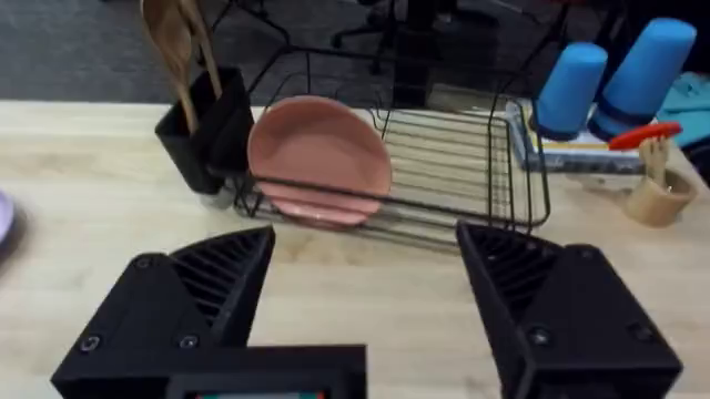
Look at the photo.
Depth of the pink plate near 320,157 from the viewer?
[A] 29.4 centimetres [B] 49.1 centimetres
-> [B]
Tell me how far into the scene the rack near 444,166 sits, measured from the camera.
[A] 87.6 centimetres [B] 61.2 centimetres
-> [B]
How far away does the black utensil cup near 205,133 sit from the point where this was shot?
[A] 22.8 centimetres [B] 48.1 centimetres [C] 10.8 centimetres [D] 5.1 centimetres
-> [B]
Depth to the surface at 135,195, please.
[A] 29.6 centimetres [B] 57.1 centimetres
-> [B]
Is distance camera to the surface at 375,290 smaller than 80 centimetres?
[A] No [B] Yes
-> [B]
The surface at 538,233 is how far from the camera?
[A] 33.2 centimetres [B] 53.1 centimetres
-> [B]
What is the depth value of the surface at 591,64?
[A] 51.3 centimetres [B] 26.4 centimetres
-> [A]
